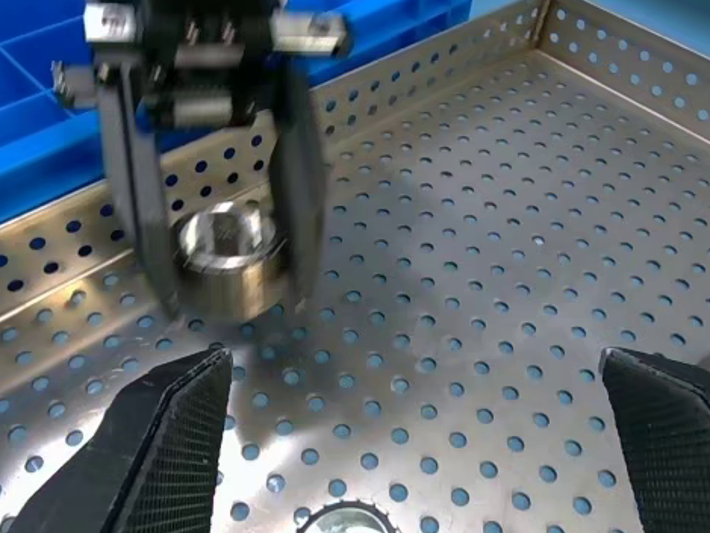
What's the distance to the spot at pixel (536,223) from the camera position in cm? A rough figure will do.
29
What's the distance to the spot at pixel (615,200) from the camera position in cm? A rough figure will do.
30
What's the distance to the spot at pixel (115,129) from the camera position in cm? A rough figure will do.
17
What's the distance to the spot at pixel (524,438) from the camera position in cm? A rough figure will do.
22
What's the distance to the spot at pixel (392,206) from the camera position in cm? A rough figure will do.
29
